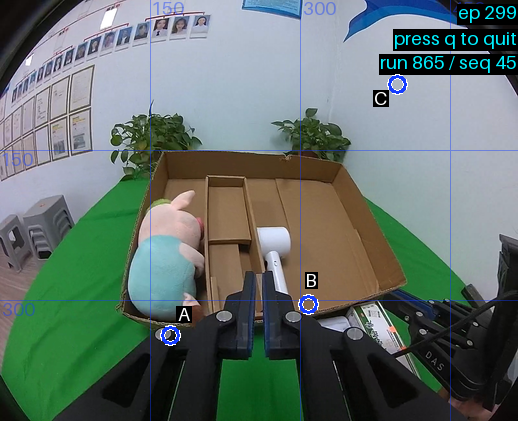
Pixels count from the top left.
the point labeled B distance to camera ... 311 millimeters
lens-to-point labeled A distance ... 61 millimeters
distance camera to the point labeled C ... 561 millimeters
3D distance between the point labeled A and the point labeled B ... 290 millimeters
